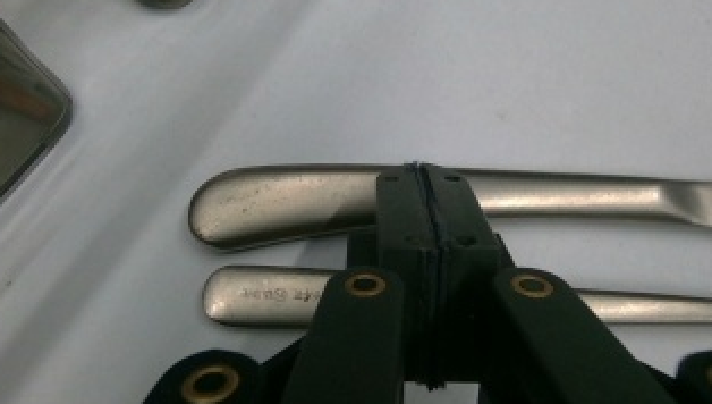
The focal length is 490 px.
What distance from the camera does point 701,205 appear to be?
0.369 ft

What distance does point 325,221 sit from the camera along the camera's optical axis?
0.361 ft

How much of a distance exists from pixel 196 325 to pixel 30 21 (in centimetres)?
9.6

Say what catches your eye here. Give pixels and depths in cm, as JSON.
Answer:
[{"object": "fork handle", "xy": [268, 298], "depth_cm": 10.6}, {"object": "knife handle", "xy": [280, 203], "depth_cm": 11.1}]

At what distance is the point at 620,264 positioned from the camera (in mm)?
110

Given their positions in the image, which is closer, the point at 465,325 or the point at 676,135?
the point at 465,325

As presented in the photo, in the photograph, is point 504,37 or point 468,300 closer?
point 468,300

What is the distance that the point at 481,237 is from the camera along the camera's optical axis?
0.245ft

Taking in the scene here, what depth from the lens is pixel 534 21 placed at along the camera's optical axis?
0.134 metres

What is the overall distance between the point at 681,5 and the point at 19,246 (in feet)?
0.604

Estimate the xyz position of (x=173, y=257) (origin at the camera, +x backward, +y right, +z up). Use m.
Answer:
(-0.112, -0.041, -0.012)

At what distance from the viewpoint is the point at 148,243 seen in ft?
0.371

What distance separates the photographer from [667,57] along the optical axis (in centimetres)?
13.0

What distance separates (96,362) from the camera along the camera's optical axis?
4.13 inches

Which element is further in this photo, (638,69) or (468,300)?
(638,69)

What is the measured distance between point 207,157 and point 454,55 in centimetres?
6.9

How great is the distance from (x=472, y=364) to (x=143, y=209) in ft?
0.265

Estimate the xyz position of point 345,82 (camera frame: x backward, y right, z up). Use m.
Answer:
(-0.127, -0.003, 0.031)
